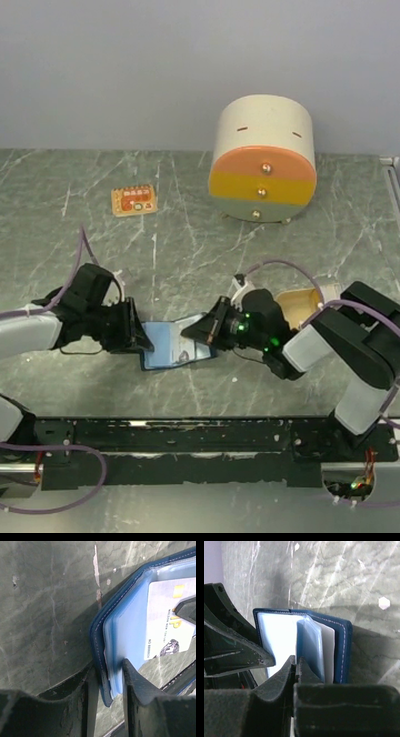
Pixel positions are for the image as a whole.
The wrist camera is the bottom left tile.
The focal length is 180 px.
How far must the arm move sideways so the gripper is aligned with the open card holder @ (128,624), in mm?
14 mm to the right

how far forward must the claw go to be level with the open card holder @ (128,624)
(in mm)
About 10 mm

